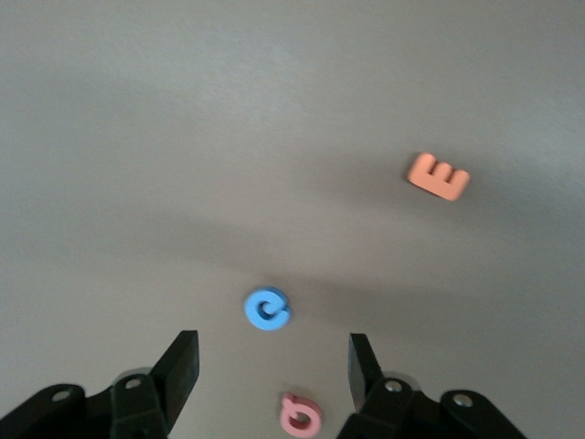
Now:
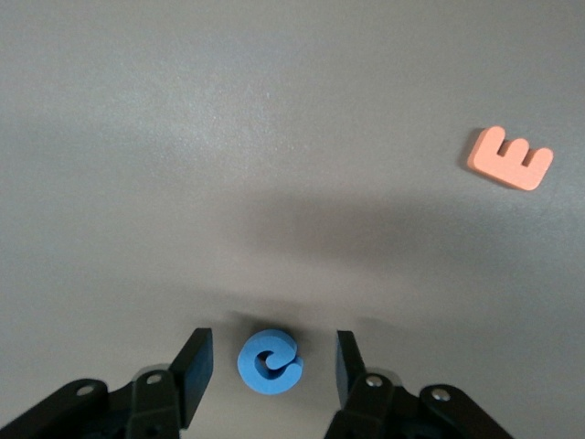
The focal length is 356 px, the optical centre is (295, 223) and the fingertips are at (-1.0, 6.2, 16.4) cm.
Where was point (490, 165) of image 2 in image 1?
[424, 181]
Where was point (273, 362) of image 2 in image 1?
[269, 309]
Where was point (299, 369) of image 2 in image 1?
[288, 315]
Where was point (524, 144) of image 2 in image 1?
[448, 166]
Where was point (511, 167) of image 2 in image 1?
[439, 183]
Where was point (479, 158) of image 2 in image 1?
[416, 175]
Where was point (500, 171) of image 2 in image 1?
[431, 186]
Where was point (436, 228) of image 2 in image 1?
[384, 222]
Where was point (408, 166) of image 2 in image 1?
[365, 174]
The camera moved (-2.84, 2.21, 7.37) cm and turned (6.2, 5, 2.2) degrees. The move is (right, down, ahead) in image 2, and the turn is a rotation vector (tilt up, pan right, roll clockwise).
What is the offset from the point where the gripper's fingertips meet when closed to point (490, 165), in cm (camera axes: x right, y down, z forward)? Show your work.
In image 1: (424, 181)
Lens distortion: small
Corrected for the turn = (424, 181) rotated by (-6.2, -5, -2.2) degrees = (388, 216)
Parallax in x = 388 - 490 = -102 px
Pixels from centre = 388 - 295 = 93 px
Depth = (focal length * move right - pixels from centre * move ahead) / parallax = (356 * (-2.84) - 93 * 7.37) / (-102) = (-1011.04 - 685.41) / (-102) = -1696.45 / (-102) = 16.6 cm
Right of the camera ≈ 9.2 cm
Down from the camera ≈ -2.8 cm
Offset = (right, down, depth) - fingertips = (9.2, -2.8, 16.6) - (-1.0, 6.2, 16.4) = (10.2, -9.0, 0.2) cm
Between the fingers? no
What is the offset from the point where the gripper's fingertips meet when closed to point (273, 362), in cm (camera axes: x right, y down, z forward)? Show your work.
In image 1: (269, 309)
Lens distortion: small
Corrected for the turn = (269, 309) rotated by (-6.2, -5, -2.2) degrees = (240, 354)
Parallax in x = 240 - 273 = -33 px
Pixels from centre = 240 - 295 = -55 px
Depth = (focal length * move right - pixels from centre * move ahead) / parallax = (356 * (-2.84) - (-55) * 7.37) / (-33) = (-1011.04 - (-405.35)) / (-33) = -605.69 / (-33) = 18.4 cm
Right of the camera = (x - centre x) * depth / focal length = (273 - 295) * 18.4 / 356 = -1.1 cm
Down from the camera = (y - centre y) * depth / focal length = (362 - 223) * 18.4 / 356 = 7.2 cm
Offset = (right, down, depth) - fingertips = (-1.1, 7.2, 18.4) - (-1.0, 6.2, 16.4) = (-0.1, 1.0, 2.0) cm
Between the fingers? no
